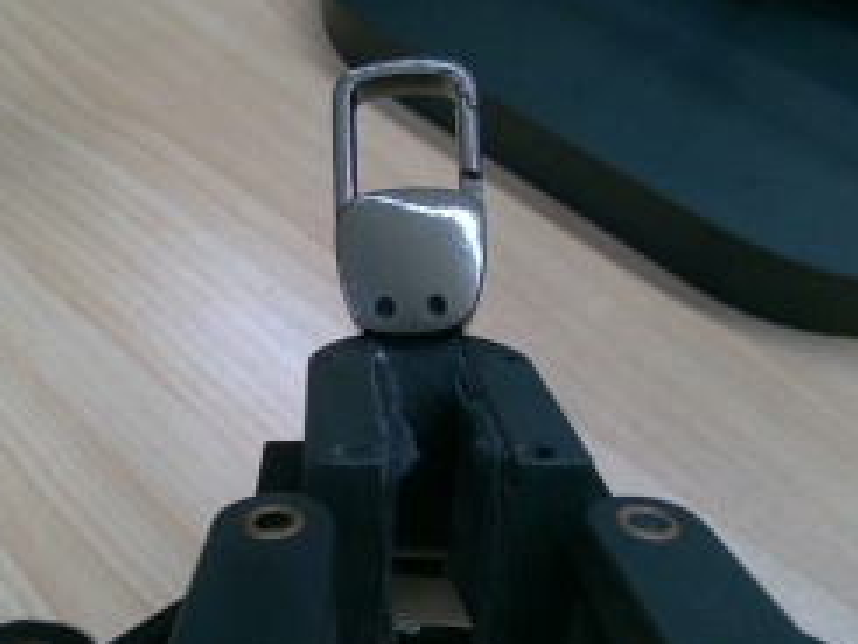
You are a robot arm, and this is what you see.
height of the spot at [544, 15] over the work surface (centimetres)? 0.0
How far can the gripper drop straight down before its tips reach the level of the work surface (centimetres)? 11.0
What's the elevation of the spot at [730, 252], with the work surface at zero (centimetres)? 2.2
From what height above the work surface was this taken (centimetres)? 21.1
